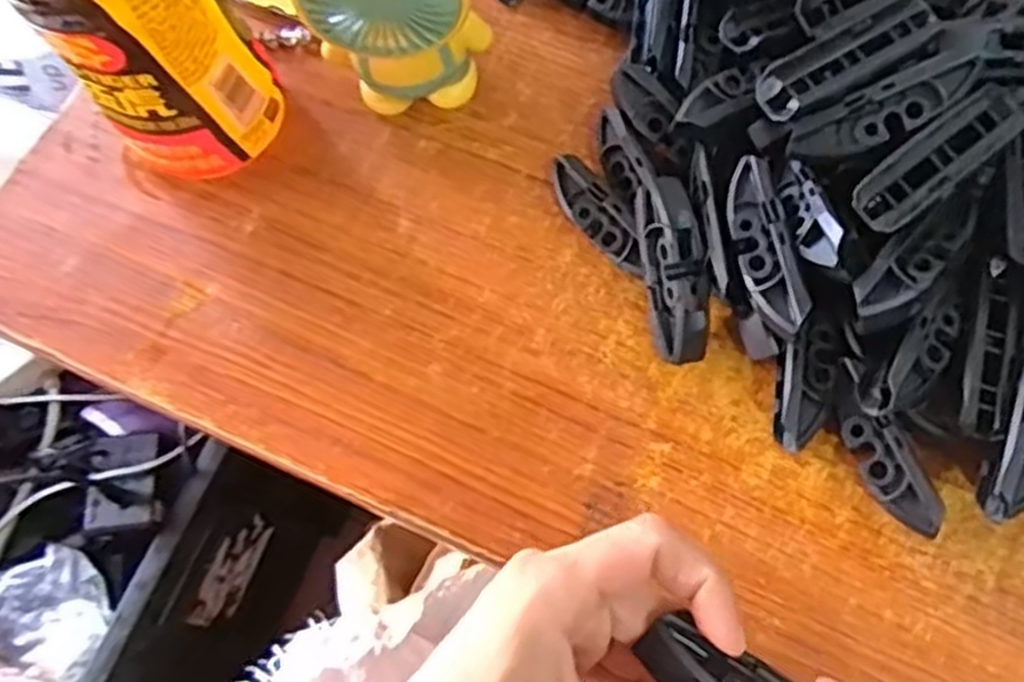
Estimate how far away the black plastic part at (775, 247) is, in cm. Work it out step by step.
Edges: (739, 160), (793, 339)
Actual size: about 7.0 cm
Size in the image = sqrt((793 - 739)^2 + (339 - 160)^2) = 187 px
Focal length: about 860 px
Depth = focal length * actual size / size in the image = 860 * 7.0 / 187 = 32.2 cm
